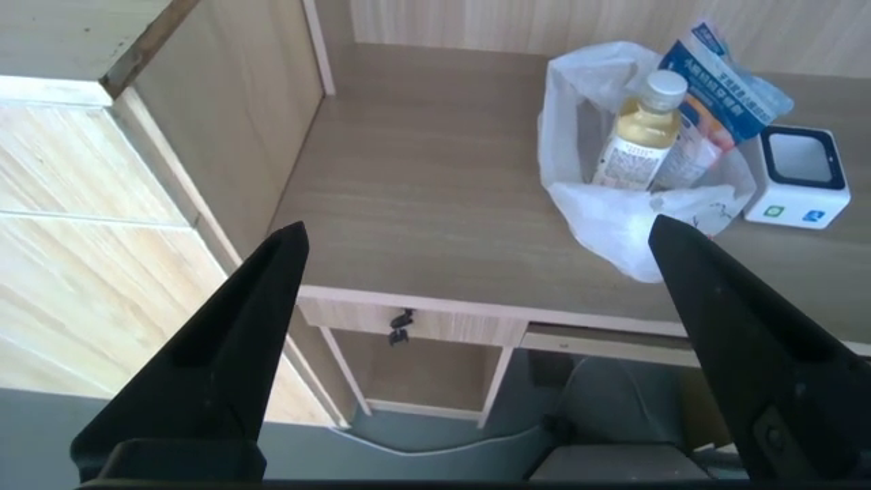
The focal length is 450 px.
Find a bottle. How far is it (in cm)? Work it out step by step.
Position in the image: (645, 129)
Opposite edges: (615, 120), (673, 144)
Apparent size = sqrt((673 - 615)^2 + (144 - 120)^2) = 63 px
Actual size: about 6.1 cm
Depth = focal length * actual size / apparent size = 450 * 6.1 / 63 = 43.6 cm
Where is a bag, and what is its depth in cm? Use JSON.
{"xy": [596, 74], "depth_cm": 60.0}
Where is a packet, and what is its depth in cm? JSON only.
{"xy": [732, 104], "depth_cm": 47.3}
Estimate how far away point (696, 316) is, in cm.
11.0
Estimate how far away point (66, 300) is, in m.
0.578
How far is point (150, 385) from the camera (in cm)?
7.7
